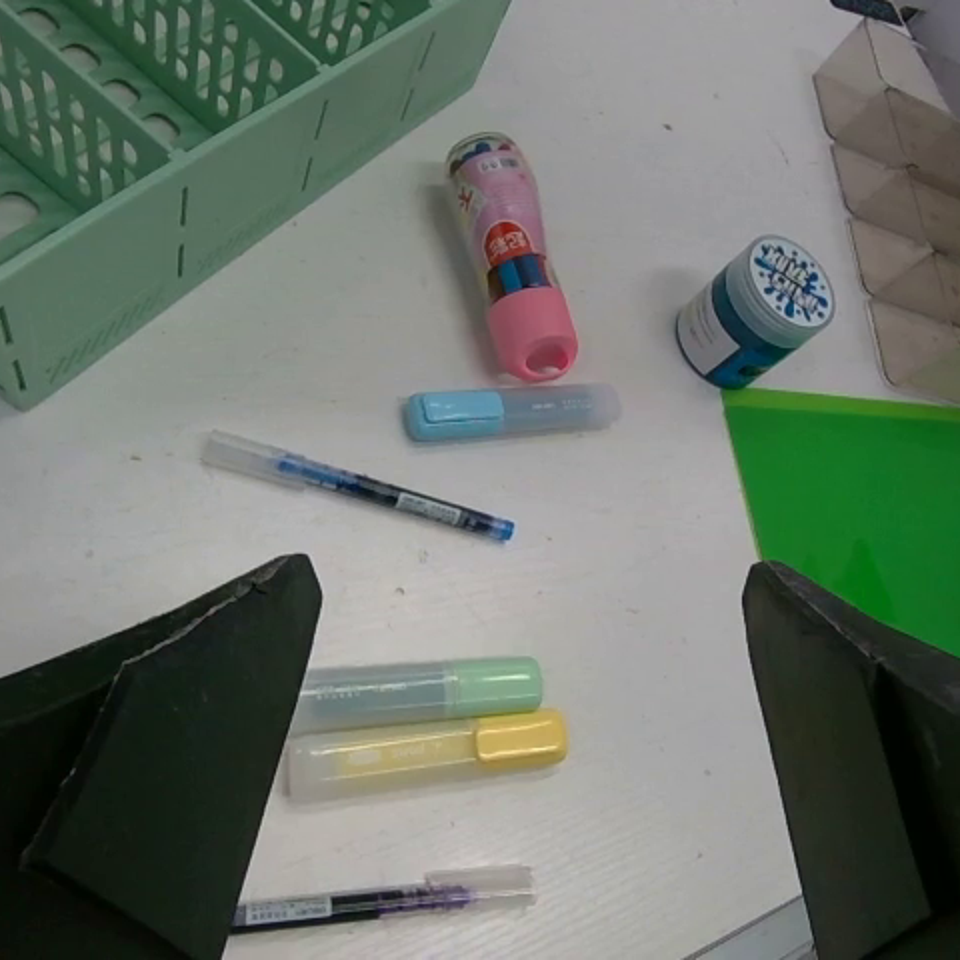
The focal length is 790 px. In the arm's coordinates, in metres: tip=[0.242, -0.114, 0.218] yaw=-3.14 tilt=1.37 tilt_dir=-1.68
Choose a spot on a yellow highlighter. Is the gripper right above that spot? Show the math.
Yellow highlighter: at (327, 765)
Going straight down, the gripper lands at: (315, 726)
Error right in the image ≈ 0.007 m
Error up in the image ≈ -0.014 m
Image right, in the arm's axes = (cos(yaw), sin(yaw)) = (cos(-3.14), sin(-3.14)) = (-1.000, -0.002)
Image up, in the arm's axes = (-sin(yaw), cos(yaw)) = (0.002, -1.000)
Move = error right × image right + error up × image up = 0.007 × (-1.000, -0.002) + (-0.014) × (0.002, -1.000) = (-0.007, 0.014) m
Target = tip + move = (0.242, -0.114) + (-0.007, 0.014) = (0.235, -0.100) m
Distance to move = √((-0.007)² + 0.014²) = 0.016 m
Lined up (within 0.02 m)? 0.016 < 0.02, so yes
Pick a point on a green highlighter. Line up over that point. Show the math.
Green highlighter: at (341, 699)
Going straight down, the gripper lands at: (315, 726)
Error right in the image ≈ 0.008 m
Error up in the image ≈ 0.011 m
Image right, in the arm's axes = (cos(yaw), sin(yaw)) = (cos(-3.14), sin(-3.14)) = (-1.000, -0.002)
Image up, in the arm's axes = (-sin(yaw), cos(yaw)) = (0.002, -1.000)
Move = error right × image right + error up × image up = 0.008 × (-1.000, -0.002) + 0.011 × (0.002, -1.000) = (-0.008, -0.011) m
Target = tip + move = (0.242, -0.114) + (-0.008, -0.011) = (0.234, -0.125) m
Distance to move = √((-0.008)² + (-0.011)²) = 0.014 m
Lined up already (within 0.02 m)? 0.014 < 0.02, so yes
